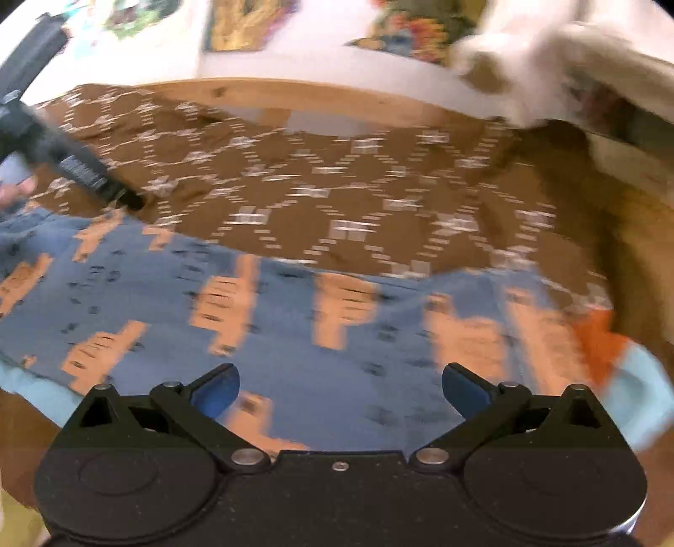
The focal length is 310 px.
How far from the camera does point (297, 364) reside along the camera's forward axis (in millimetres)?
204

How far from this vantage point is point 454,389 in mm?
111

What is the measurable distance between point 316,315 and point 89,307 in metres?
0.203

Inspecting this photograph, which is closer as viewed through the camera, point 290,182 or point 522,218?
point 522,218

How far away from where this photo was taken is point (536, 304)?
0.207m

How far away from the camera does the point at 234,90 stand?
0.446m

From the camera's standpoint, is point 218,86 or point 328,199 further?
point 218,86

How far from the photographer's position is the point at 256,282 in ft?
0.832

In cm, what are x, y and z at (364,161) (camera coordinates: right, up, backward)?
(3.3, 17.9, -41.1)

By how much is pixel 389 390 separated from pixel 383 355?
1.13 inches

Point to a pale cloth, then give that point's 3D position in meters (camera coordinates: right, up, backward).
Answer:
[547,63], at (0.201, 0.221, -0.194)

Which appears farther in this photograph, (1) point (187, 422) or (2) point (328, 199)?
(2) point (328, 199)

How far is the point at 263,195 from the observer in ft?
1.049

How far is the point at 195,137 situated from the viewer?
41.3 cm

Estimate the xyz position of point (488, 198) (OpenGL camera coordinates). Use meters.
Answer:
(0.143, 0.089, -0.273)

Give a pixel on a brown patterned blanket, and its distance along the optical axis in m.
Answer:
[337, 189], 0.342 m

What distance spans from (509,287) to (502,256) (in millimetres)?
31

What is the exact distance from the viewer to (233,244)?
273 millimetres

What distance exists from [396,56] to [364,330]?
0.511 metres
